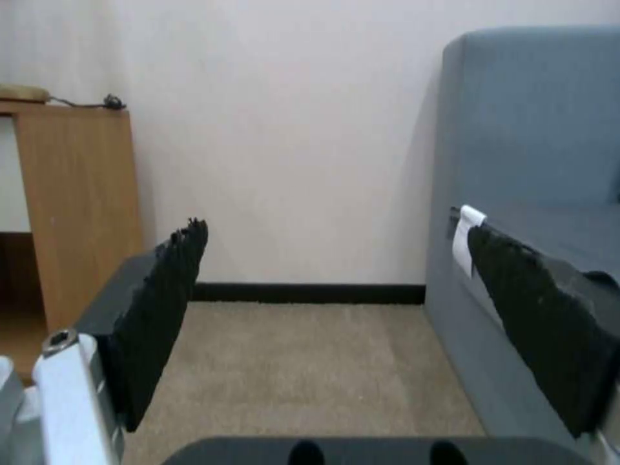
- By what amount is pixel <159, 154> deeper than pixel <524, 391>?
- 18.1 inches
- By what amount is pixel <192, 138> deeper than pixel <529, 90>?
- 8.4 inches
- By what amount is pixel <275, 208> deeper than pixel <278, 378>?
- 9.2 inches
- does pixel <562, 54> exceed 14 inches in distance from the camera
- yes
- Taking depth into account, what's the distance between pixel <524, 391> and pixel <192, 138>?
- 35.0 inches
